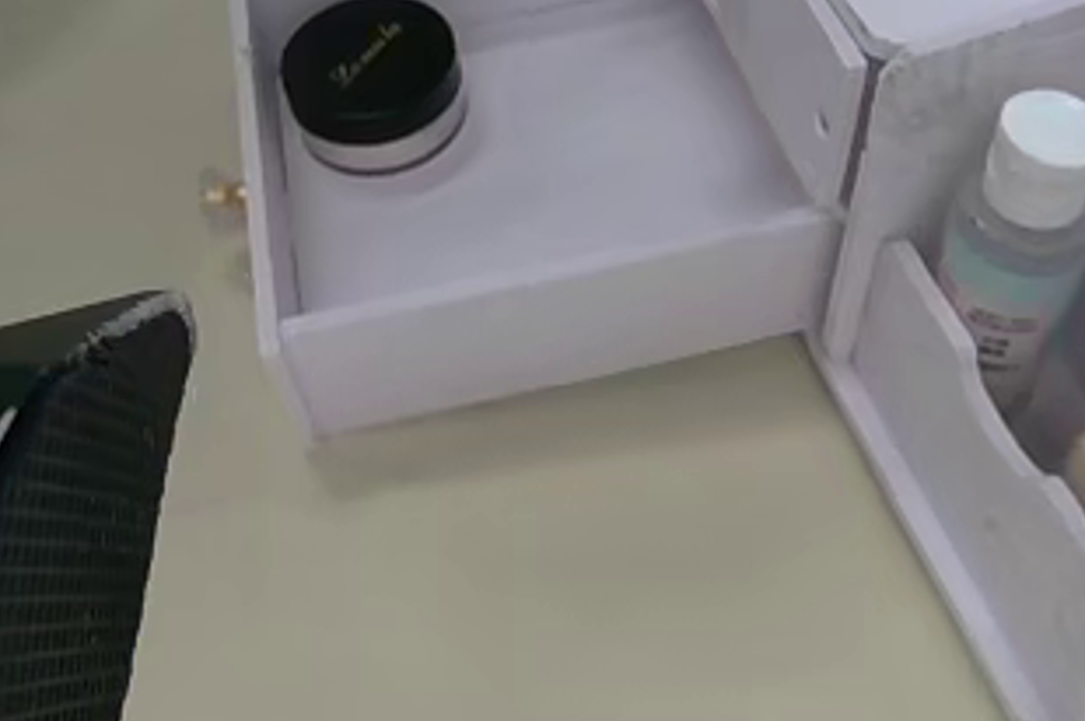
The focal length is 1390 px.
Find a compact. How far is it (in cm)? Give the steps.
Pixel: (369, 75)
Opposite edges: (348, 0), (404, 169)
Apparent size = √((404 − 348)² + (169 − 0)²) = 178 px
True size ≈ 5.4 cm
Depth = focal length × true size ÷ apparent size = 1390 × 5.4 ÷ 178 = 42.2 cm
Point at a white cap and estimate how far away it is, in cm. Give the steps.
Pixel: (1055, 138)
Opposite edges: (1024, 227), (1069, 94)
Apparent size = √((1069 − 1024)² + (227 − 94)²) = 140 px
True size ≈ 2.9 cm
Depth = focal length × true size ÷ apparent size = 1390 × 2.9 ÷ 140 = 28.8 cm
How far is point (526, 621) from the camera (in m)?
0.33
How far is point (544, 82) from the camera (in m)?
0.44
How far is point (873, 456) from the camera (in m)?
0.34
